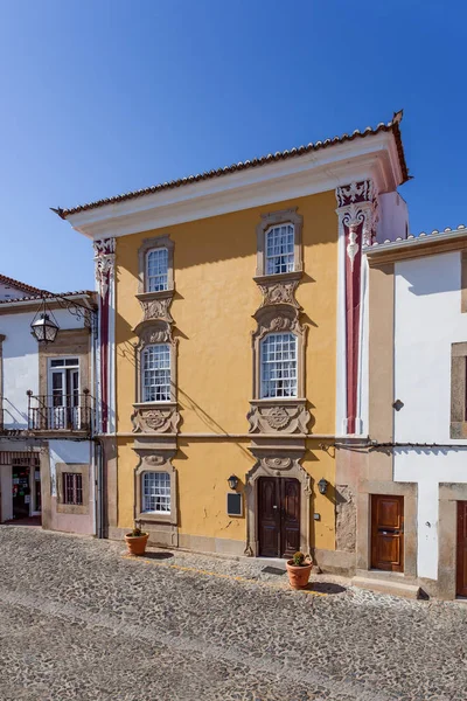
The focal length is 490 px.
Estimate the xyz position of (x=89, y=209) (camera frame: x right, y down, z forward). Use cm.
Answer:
(-449, -438, 1514)

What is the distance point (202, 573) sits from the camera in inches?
478

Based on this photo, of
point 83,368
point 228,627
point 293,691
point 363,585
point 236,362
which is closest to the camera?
point 293,691

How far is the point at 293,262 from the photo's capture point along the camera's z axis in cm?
1283

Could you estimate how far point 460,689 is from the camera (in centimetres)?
720

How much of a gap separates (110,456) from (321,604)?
7761 millimetres

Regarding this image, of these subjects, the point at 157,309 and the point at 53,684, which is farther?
the point at 157,309

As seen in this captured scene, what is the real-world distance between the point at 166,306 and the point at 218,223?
112 inches

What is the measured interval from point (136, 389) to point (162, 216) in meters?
5.26

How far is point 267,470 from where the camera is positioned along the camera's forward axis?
12.8 metres

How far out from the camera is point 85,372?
51.6ft

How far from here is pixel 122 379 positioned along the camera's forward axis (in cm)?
1502

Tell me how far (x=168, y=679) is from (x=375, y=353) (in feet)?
25.3

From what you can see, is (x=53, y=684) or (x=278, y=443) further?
(x=278, y=443)

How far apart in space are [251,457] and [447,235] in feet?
23.6

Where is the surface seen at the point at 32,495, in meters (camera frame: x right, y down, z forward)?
(-7.36, 5.31, 17.77)

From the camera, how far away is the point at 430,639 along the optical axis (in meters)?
8.66

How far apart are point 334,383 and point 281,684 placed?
6567 mm

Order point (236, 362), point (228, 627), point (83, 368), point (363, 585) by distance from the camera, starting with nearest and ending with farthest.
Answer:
1. point (228, 627)
2. point (363, 585)
3. point (236, 362)
4. point (83, 368)

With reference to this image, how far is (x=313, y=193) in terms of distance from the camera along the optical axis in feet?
41.0

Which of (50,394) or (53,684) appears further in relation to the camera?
(50,394)

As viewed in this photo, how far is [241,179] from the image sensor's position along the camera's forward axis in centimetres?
1300

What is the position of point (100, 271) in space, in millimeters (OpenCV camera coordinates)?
(-4219, -2509, 15477)
